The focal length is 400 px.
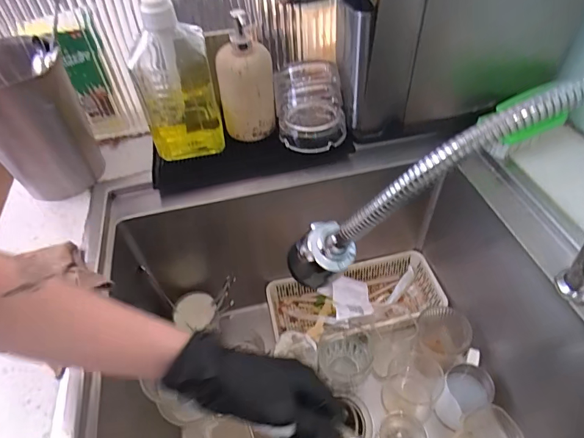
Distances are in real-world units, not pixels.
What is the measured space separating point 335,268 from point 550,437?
1.539 feet

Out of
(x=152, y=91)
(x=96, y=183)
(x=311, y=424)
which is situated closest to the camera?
(x=311, y=424)

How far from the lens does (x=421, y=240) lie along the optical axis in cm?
74.9

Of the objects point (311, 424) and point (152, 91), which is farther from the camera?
point (152, 91)

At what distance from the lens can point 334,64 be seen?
0.590 meters

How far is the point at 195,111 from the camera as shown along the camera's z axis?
592mm

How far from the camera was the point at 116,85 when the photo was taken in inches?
24.15

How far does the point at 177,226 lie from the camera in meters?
0.590

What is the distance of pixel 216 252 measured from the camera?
0.662 m

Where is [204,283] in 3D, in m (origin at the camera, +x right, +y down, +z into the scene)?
(-0.156, 0.115, 0.708)

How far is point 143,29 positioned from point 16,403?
448mm

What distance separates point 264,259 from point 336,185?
19.5cm

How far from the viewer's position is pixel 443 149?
245 mm

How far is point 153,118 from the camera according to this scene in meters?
0.538

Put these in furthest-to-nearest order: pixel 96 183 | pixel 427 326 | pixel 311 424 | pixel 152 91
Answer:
pixel 427 326 > pixel 96 183 > pixel 152 91 > pixel 311 424

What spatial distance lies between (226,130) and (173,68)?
0.506 feet

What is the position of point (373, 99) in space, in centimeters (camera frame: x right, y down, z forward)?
(11.6, -17.1, 56.8)

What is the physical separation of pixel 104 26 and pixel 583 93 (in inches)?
21.81

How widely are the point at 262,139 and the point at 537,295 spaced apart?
1.828ft

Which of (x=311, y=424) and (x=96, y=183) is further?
(x=96, y=183)

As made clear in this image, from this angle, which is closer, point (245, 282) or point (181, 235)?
point (181, 235)

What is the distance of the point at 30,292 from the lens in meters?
0.296

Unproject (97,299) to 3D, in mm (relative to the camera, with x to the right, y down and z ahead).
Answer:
(-153, 63, 314)
